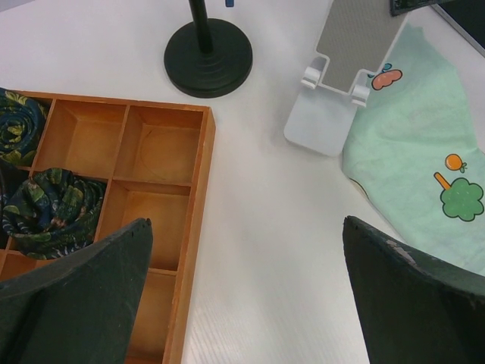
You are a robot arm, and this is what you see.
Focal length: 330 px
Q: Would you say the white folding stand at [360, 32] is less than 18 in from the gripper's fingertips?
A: yes
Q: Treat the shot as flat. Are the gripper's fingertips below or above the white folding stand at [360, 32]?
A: below
